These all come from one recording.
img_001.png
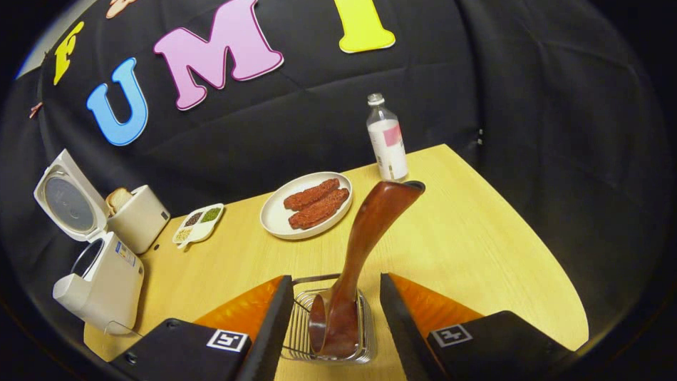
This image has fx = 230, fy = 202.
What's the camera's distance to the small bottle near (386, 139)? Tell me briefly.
14.9 inches.

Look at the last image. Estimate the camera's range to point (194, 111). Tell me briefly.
20.9 inches, roughly.

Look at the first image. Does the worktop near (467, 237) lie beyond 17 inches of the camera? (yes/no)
No.

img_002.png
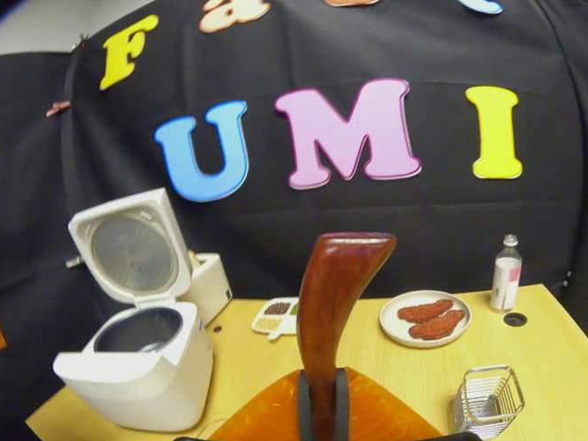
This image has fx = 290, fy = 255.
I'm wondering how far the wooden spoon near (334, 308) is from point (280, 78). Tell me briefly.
I get 30.6 inches.

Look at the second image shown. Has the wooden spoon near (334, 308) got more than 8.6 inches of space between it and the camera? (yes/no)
No.

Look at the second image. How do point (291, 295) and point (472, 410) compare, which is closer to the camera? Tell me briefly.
That would be point (472, 410).

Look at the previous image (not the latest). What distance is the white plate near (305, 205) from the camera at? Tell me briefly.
The depth is 17.7 inches.

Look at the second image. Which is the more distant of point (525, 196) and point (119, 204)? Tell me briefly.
It would be point (525, 196).

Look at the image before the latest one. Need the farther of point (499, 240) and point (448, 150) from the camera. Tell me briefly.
The farther one is point (448, 150).

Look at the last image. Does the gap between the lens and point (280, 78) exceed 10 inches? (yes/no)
Yes.

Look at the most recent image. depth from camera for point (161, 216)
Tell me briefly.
I'd estimate 17.3 inches.

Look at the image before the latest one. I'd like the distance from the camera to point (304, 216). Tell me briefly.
Looks like 16.4 inches.

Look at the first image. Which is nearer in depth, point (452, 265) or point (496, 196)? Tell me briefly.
It's point (452, 265).

